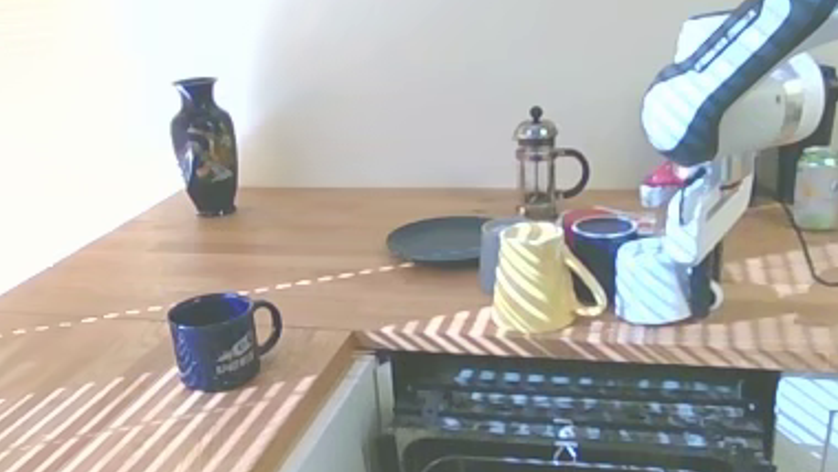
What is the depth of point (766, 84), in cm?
82.0
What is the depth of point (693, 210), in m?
0.925
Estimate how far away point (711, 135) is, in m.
0.813
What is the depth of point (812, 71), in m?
0.831
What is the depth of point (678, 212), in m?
0.926
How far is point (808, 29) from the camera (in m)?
0.683
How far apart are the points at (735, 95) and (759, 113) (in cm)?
7.3
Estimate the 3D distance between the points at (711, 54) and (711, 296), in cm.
36.4
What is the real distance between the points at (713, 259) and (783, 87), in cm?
24.8
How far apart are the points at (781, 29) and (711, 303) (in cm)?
42.4
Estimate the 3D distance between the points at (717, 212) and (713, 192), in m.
0.035
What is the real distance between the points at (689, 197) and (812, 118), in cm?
14.3
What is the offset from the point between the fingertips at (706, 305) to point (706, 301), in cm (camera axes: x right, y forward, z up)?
-0.5, -1.4, 0.5
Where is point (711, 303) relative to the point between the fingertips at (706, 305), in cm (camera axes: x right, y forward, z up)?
0.0, -1.6, 0.3
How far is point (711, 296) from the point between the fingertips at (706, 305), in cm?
2.4
